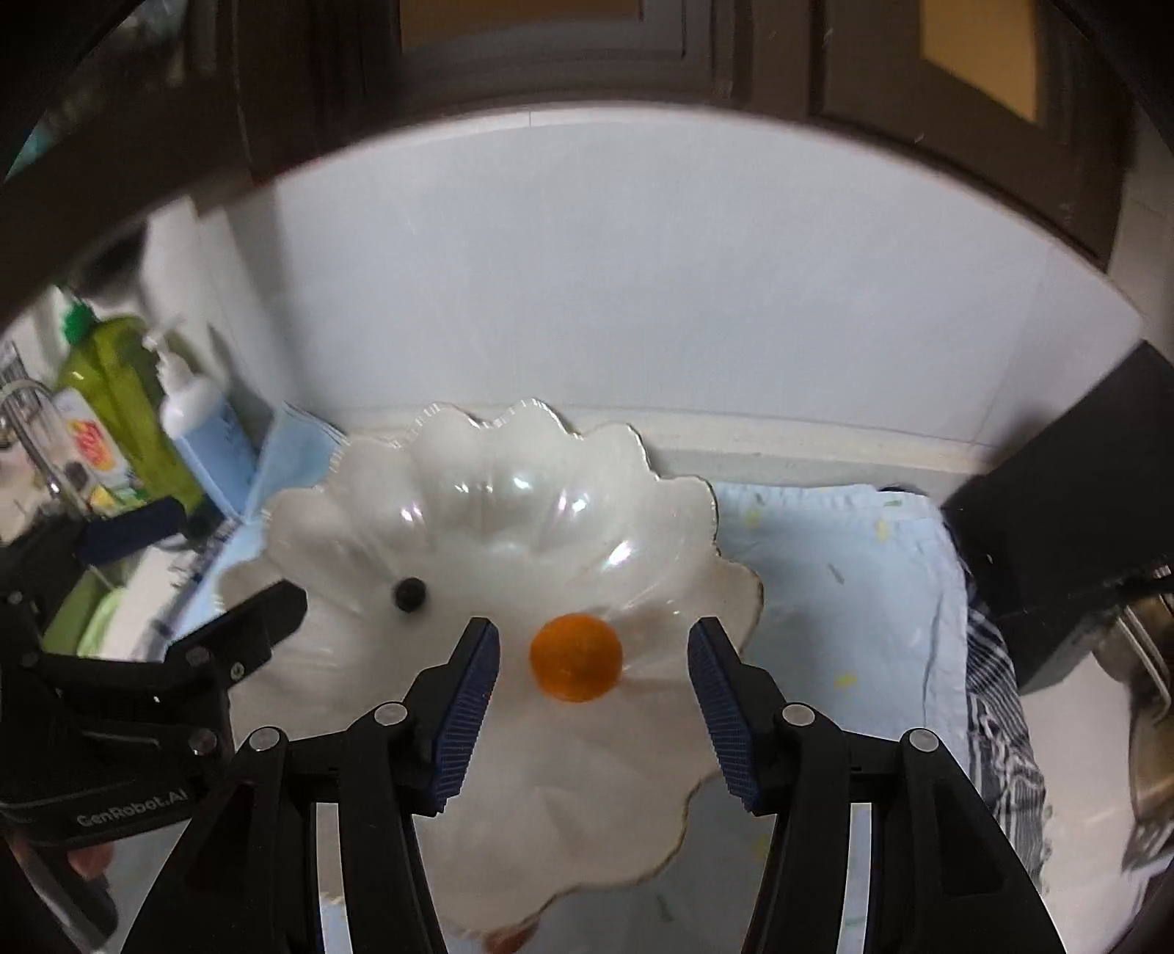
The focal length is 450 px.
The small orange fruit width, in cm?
4.5 cm
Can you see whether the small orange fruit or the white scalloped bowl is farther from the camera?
The white scalloped bowl
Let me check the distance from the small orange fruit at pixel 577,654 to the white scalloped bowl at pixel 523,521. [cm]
10.9 cm
